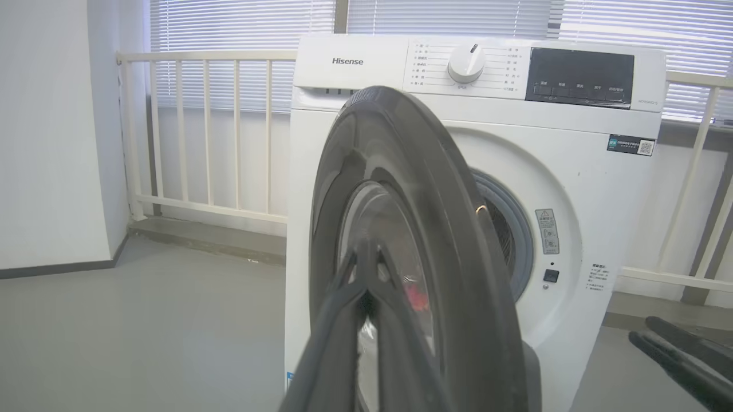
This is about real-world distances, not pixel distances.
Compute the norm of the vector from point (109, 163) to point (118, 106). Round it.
Roughly 30 centimetres.
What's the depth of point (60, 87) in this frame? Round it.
Roughly 104 centimetres.
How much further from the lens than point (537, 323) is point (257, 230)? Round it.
Roughly 115 centimetres.
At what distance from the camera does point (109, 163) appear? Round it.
Roughly 126 centimetres.
